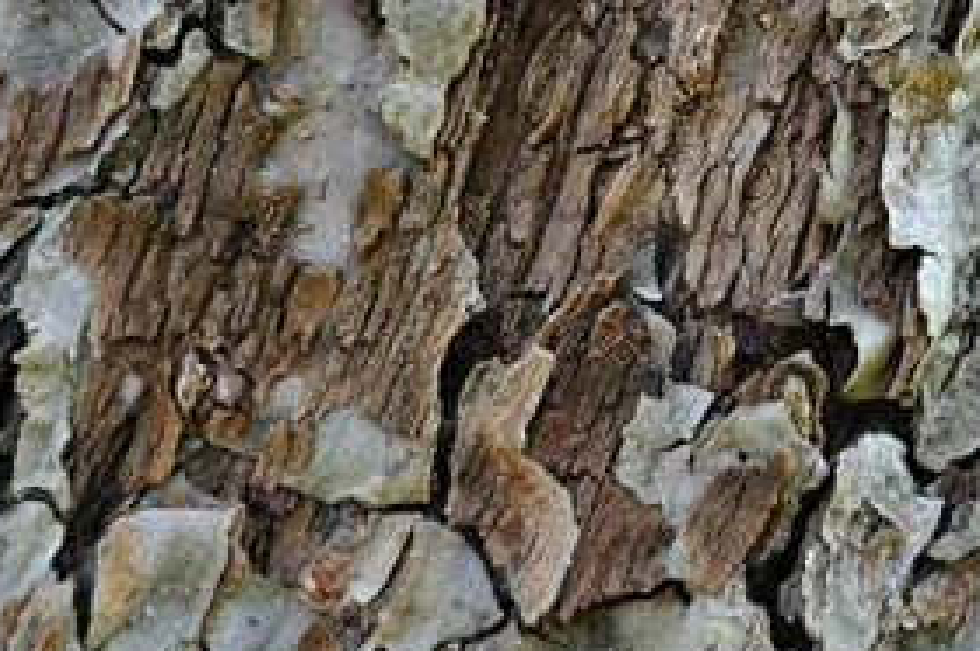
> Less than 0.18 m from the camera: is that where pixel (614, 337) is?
no
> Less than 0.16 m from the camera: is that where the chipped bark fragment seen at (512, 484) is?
no
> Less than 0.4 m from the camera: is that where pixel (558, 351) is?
yes
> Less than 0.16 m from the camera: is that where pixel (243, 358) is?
no
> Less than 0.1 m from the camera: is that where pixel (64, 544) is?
no
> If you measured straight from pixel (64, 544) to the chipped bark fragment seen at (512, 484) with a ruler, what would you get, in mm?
52 mm
